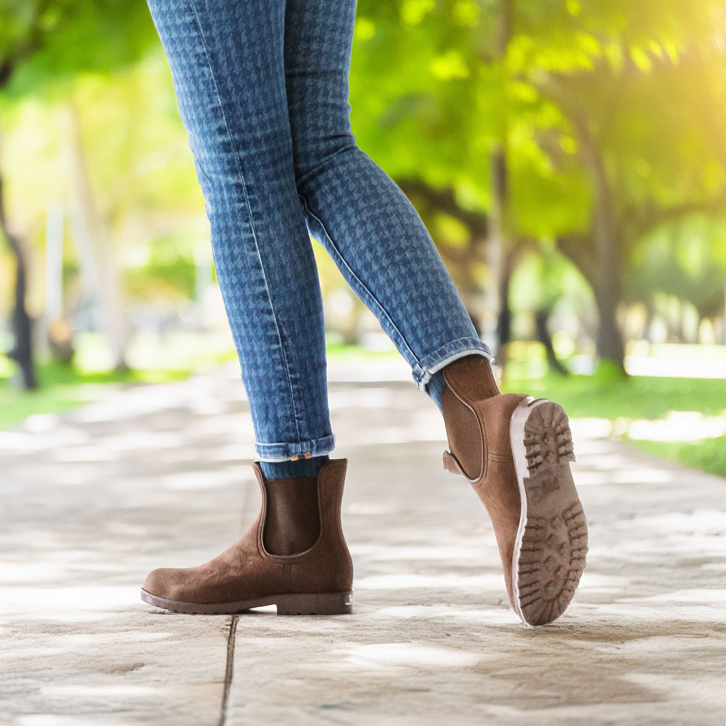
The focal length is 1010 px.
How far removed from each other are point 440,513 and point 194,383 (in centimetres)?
1368

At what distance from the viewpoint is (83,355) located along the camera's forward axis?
1726 inches

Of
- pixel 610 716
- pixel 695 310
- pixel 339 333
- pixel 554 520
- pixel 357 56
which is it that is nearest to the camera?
pixel 610 716

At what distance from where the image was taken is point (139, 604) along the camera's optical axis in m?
2.10

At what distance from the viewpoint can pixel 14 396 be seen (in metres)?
15.2

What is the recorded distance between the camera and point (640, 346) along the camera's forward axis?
56406mm

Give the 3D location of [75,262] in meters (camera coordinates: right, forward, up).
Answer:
(-13.80, 48.50, 4.84)

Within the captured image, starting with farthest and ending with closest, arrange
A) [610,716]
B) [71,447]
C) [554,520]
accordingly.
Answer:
[71,447] > [554,520] > [610,716]

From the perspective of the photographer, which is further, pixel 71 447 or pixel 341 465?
pixel 71 447

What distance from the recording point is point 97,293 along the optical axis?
78.6ft

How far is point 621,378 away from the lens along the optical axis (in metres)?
17.2

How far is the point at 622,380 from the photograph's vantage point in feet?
55.4

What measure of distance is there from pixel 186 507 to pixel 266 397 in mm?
1983

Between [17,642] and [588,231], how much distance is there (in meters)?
21.5

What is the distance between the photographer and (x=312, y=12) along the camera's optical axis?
2.01 metres

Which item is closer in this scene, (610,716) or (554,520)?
(610,716)

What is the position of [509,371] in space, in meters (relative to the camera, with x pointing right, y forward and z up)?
(2.77, 19.17, -0.16)

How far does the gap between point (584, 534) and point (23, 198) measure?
96.4 ft

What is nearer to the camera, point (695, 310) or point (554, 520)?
point (554, 520)

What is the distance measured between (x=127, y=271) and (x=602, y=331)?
1578 inches

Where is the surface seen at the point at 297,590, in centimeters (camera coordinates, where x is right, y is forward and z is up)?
(-13, 199, -45)

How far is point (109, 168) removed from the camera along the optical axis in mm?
26516

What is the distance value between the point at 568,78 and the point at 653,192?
4847 mm
